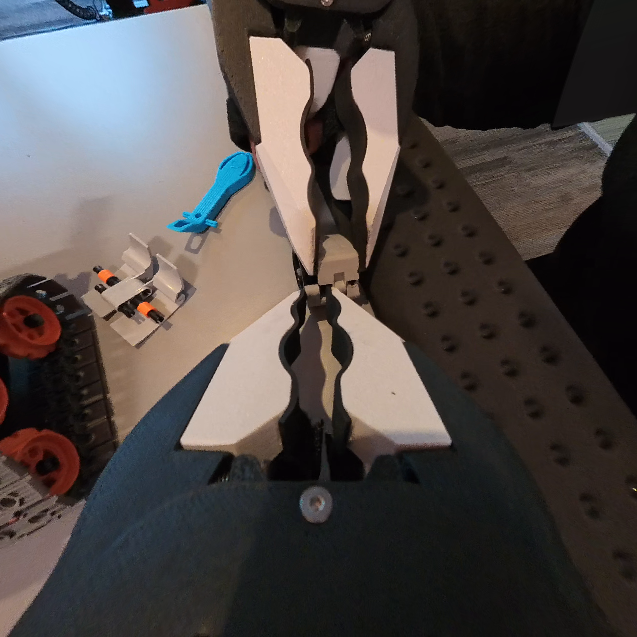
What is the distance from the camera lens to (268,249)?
0.19 m

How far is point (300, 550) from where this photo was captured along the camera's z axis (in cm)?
4.3

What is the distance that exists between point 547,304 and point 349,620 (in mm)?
181

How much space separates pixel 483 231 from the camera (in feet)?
0.57

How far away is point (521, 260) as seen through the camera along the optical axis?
6.53 inches

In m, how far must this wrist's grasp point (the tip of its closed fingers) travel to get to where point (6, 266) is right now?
0.23

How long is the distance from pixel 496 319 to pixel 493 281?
0.96 inches

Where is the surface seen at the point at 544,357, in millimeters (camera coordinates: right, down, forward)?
(121, 21, 143)

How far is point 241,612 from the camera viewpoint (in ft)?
0.12

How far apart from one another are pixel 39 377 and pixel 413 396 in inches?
8.24

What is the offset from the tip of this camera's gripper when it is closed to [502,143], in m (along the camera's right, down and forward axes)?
(0.908, -0.850, 1.168)

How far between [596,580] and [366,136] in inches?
8.52

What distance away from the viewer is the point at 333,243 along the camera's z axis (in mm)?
156

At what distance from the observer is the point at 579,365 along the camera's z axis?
141 millimetres

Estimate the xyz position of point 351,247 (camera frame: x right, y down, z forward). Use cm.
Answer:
(1.9, -4.0, 15.1)

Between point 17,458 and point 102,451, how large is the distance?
36mm

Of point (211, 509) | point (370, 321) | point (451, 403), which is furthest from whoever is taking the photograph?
point (370, 321)

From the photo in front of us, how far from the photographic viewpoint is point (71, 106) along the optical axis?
0.26m

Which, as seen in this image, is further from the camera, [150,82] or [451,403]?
[150,82]

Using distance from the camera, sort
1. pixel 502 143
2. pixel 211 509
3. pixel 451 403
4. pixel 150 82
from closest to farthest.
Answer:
pixel 211 509 < pixel 451 403 < pixel 150 82 < pixel 502 143

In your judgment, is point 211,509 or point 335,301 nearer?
point 211,509

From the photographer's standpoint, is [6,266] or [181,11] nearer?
[6,266]

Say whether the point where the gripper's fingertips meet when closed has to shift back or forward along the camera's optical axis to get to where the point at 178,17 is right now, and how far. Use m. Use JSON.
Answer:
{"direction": "forward", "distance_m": 0.159}

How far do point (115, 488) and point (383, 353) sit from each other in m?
0.08

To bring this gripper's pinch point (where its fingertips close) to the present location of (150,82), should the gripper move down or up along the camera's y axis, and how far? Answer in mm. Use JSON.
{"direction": "up", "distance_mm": 220}

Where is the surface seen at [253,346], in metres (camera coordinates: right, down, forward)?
(-0.023, 0.010, 0.093)

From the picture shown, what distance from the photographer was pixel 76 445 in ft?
0.46
